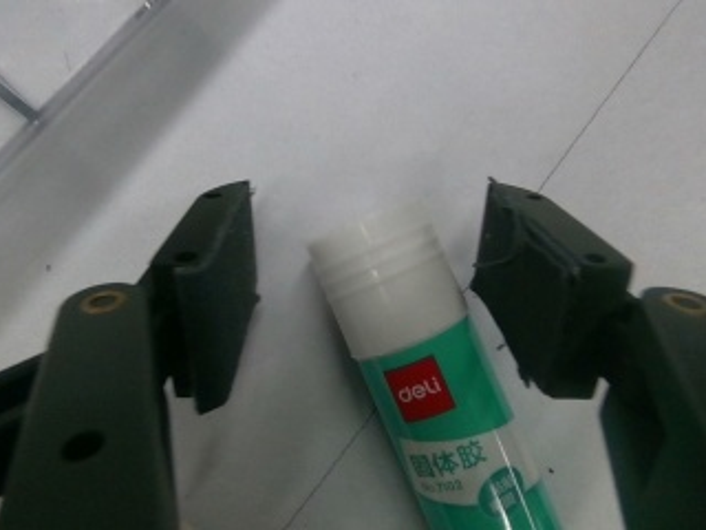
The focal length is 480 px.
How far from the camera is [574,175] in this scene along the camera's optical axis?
12.4 centimetres

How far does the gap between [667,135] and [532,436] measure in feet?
0.285

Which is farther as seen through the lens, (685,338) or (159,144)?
(159,144)

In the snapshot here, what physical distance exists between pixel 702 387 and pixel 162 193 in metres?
0.103

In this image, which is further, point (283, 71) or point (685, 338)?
point (283, 71)

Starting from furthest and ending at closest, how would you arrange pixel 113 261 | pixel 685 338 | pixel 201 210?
pixel 113 261, pixel 201 210, pixel 685 338

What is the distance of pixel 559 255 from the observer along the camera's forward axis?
74 mm

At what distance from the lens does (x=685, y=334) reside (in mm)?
63

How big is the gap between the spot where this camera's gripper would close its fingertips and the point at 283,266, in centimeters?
1.8

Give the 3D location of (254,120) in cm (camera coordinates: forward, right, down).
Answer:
(11.2, -2.3, -3.4)

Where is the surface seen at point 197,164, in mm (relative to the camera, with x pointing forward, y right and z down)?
(109, -36, -23)

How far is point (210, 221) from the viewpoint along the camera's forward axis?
0.080 metres

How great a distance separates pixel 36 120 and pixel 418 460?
110 mm

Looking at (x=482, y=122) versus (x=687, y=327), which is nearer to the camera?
(x=687, y=327)

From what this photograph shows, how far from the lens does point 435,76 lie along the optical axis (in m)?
0.120

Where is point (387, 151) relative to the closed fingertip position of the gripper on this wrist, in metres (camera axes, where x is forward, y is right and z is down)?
(0.009, 0.007, -0.023)

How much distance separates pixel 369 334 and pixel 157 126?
0.068m

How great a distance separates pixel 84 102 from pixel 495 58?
0.329 feet

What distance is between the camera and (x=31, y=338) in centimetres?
10.1

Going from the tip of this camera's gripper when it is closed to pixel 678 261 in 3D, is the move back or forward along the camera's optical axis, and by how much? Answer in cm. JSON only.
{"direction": "forward", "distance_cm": 1.9}

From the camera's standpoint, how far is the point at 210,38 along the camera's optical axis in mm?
112

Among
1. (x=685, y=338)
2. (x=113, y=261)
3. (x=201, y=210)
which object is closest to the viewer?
(x=685, y=338)

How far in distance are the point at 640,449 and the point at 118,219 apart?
10.6 cm

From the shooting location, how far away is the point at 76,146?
0.347ft

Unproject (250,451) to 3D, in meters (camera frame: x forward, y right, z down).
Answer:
(0.107, -0.023, 0.042)

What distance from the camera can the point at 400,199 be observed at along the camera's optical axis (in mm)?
116

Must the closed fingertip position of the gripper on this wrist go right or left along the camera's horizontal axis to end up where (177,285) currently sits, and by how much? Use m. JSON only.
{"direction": "left", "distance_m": 0.026}
